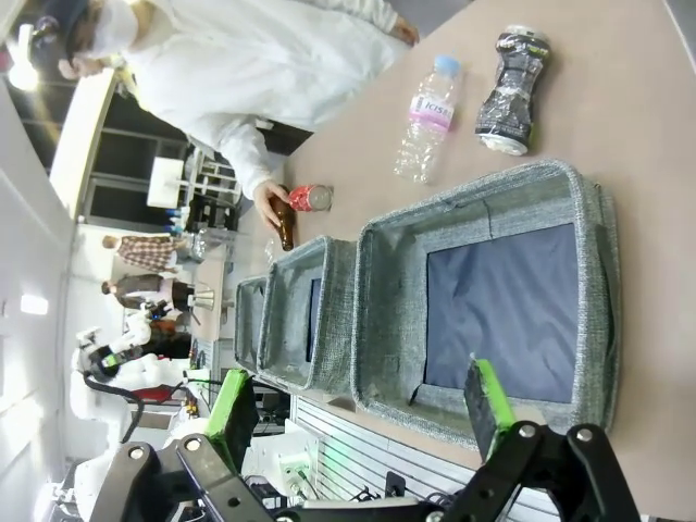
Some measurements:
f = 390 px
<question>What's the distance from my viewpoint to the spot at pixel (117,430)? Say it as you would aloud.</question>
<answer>three feet</answer>
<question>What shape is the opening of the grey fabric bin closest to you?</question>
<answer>Rectangular with rounded corners</answer>
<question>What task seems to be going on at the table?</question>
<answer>Sorting drink containers into bins</answer>
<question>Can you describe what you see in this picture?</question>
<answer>In a sideways view of a lab, a person in a white coat holds a brown bottle at a table with grey fabric bins, a red can and two plastic bottles, while green-tipped gripper fingers show at the edge.</answer>
